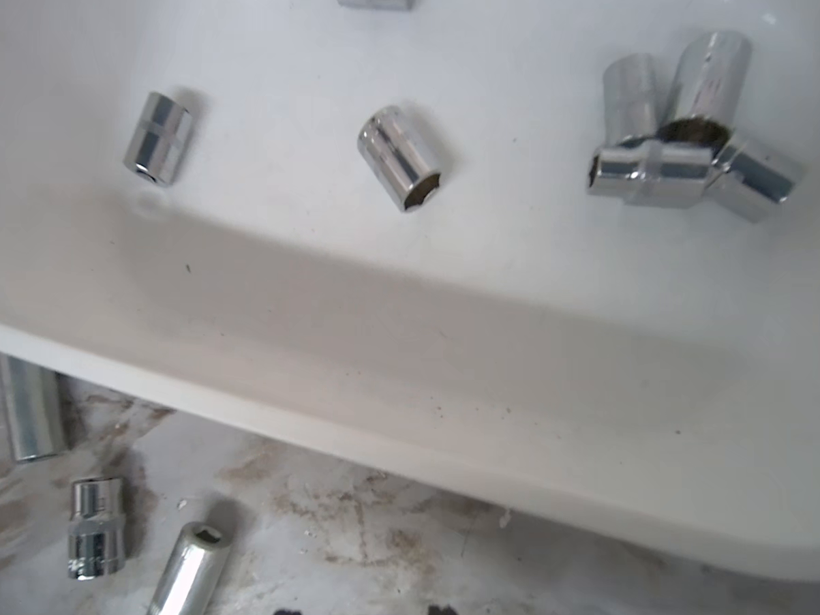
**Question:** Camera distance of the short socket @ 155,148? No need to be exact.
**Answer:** About 16 centimetres.

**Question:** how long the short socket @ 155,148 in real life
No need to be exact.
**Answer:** I'd guess 3 centimetres.

